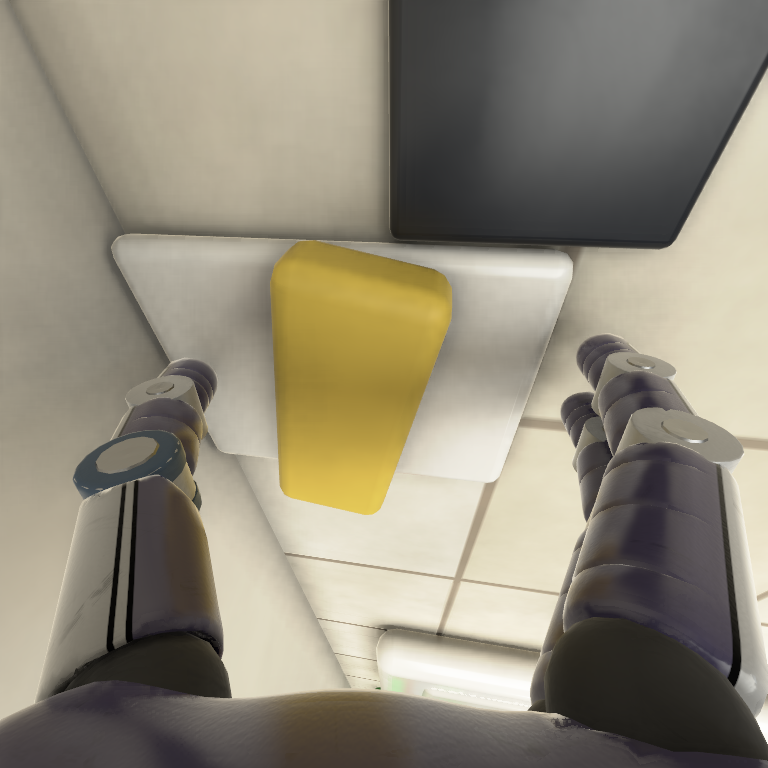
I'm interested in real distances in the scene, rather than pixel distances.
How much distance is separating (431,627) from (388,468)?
40.5 centimetres

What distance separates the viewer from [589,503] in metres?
0.089

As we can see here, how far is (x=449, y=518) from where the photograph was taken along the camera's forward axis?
0.822ft

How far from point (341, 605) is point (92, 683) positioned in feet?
1.523

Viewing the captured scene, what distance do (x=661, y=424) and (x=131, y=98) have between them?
0.170 m

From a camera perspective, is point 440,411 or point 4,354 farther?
point 440,411

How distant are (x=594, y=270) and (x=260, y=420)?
0.535ft

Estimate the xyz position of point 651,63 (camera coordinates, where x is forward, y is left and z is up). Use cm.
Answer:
(8.1, -6.3, 7.5)

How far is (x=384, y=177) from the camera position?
0.367ft

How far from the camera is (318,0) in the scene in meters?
0.088

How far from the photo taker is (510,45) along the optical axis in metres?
0.082

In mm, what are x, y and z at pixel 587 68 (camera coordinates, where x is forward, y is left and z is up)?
(83, -49, 76)

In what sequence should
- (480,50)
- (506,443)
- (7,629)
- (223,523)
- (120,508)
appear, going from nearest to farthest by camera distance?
(120,508) → (480,50) → (7,629) → (506,443) → (223,523)

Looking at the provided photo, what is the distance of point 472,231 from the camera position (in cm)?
11.1

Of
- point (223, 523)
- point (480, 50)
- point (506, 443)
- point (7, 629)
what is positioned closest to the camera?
point (480, 50)

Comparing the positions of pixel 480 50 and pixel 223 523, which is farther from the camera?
pixel 223 523

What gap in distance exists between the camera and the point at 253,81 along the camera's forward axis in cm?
10.0

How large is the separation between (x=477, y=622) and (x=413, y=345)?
1.397 ft

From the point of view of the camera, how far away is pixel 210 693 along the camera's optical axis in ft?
0.146

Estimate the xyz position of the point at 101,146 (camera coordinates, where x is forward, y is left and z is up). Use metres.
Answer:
(0.118, 0.097, 0.081)

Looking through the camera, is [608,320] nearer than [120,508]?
No

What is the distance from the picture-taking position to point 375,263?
0.103m

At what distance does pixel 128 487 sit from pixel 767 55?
0.167m
